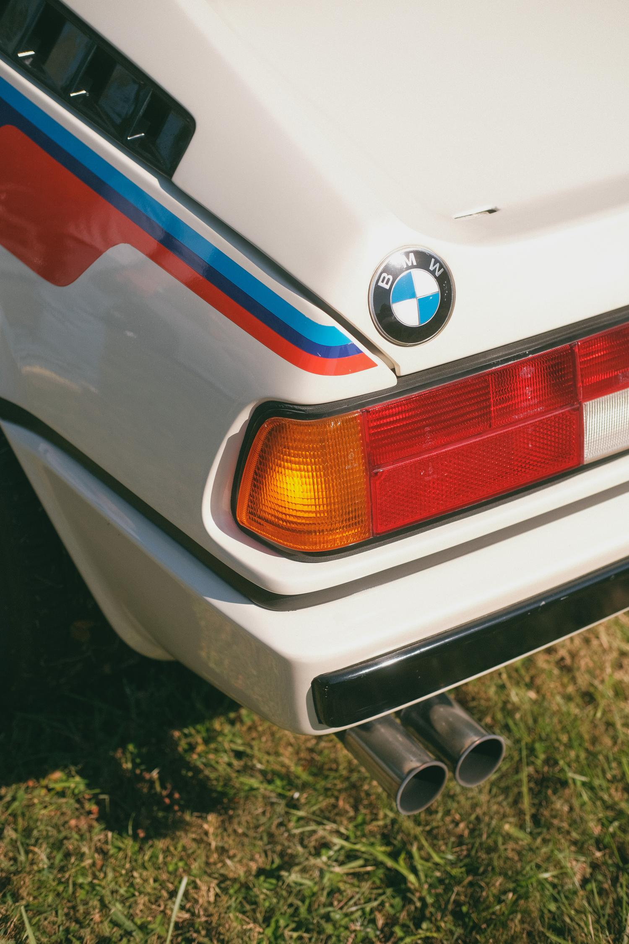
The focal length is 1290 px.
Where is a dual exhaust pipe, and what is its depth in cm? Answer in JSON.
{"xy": [412, 755], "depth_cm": 122.8}
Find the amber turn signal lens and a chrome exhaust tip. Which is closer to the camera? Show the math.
Amber turn signal lens: pixel (307, 483), depth: about 108.7 cm
Chrome exhaust tip: pixel (396, 763), depth: about 121.8 cm
Comparison: 108.7 < 121.8
Closer to the camera: amber turn signal lens
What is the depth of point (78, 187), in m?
1.120
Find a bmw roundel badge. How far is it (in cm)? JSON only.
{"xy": [411, 295], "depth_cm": 104.9}
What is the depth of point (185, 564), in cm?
115.5
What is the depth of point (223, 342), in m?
1.065
